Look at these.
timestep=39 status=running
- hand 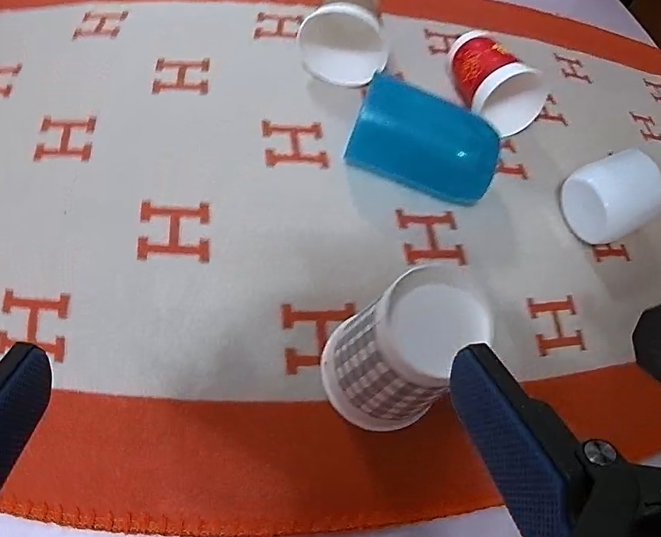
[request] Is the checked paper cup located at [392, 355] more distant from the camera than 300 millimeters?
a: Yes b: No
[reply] b
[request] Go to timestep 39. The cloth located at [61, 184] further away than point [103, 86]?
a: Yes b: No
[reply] b
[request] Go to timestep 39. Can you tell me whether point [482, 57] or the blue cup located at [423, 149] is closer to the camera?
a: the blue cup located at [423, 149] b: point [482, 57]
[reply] a
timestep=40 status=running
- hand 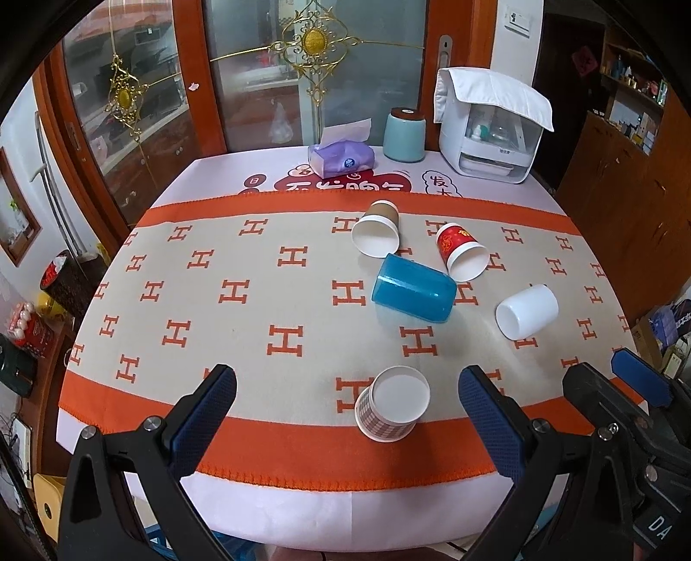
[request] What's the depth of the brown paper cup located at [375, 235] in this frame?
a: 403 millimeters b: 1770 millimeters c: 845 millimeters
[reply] a
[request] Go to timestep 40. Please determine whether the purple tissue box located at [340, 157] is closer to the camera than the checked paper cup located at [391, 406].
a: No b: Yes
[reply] a
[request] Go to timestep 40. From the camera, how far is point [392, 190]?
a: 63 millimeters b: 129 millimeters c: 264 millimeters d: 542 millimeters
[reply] d
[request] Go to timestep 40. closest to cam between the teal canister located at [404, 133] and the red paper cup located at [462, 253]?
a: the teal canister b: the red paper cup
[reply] b
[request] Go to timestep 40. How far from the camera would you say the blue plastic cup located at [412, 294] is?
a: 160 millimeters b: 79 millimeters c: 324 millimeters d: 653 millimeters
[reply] c
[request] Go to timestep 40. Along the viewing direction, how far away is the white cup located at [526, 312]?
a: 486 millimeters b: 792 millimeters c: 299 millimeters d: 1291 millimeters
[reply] c
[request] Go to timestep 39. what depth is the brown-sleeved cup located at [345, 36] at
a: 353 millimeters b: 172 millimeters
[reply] a
